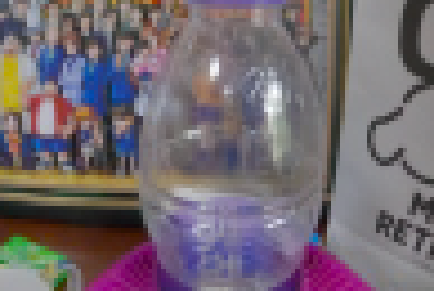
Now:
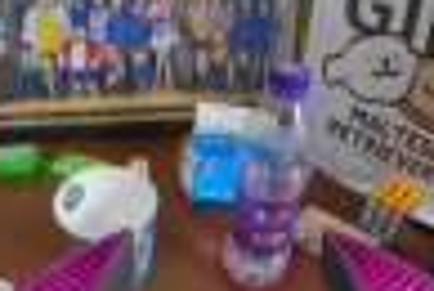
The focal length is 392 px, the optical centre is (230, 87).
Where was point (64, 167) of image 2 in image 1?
[11, 255]
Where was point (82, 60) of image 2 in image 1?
[51, 124]
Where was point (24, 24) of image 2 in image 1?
out of view
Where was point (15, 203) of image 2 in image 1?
out of view
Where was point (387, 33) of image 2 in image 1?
out of view
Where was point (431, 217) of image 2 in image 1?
out of view
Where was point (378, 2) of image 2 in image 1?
out of view
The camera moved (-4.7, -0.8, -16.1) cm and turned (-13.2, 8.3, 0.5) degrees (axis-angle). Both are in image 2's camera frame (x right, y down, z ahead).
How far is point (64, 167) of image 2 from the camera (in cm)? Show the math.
In image 1: (11, 255)
Lens distortion: too large to triangulate
Depth by eye ≈ 47.7 cm
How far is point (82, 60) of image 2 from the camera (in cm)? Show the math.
In image 1: (51, 124)
Lens distortion: too large to triangulate
Depth by eye ≈ 54.3 cm
